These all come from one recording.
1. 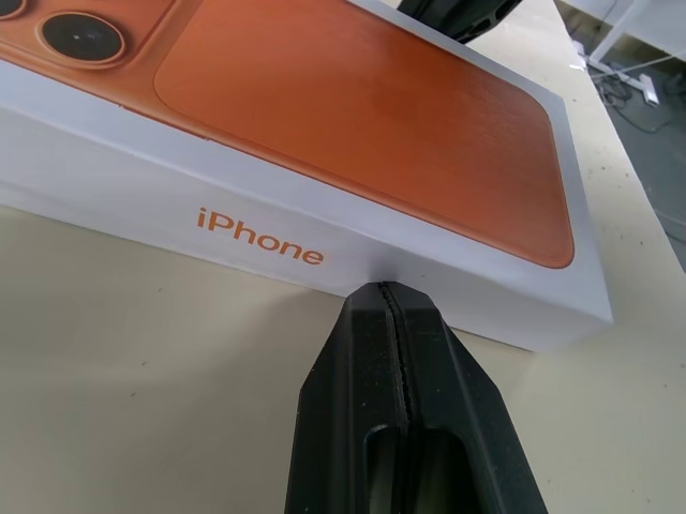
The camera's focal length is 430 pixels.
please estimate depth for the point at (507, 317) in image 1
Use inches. 4.3
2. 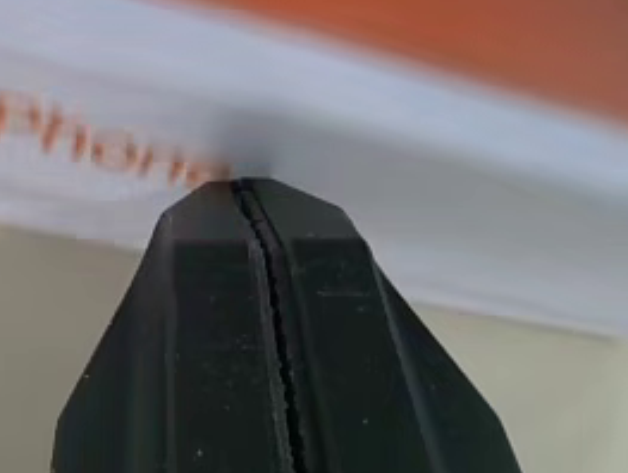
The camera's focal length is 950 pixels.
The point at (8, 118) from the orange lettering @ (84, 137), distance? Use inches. 0.3
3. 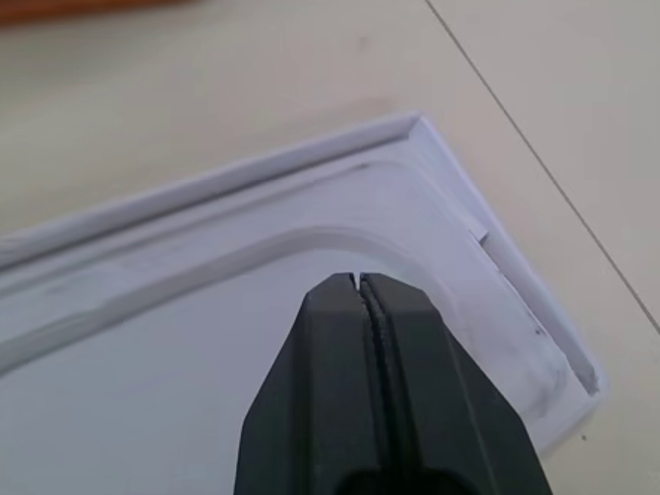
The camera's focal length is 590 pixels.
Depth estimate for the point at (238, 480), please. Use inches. 2.4
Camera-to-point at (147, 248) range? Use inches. 5.3
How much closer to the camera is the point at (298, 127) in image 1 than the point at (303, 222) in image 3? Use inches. 2.2
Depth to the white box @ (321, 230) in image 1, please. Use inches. 3.4
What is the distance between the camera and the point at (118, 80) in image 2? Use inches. 3.4
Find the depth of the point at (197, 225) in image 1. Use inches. 3.6
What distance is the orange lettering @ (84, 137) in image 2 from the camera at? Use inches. 3.7
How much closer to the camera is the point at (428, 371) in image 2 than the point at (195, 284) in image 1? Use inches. 1.5
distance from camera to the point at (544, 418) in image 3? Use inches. 5.9
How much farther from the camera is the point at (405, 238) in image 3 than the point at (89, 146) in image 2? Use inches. 2.2
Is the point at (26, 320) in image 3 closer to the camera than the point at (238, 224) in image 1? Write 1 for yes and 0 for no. 0
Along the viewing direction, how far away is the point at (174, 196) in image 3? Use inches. 5.6
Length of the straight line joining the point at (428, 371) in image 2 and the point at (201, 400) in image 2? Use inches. 0.7
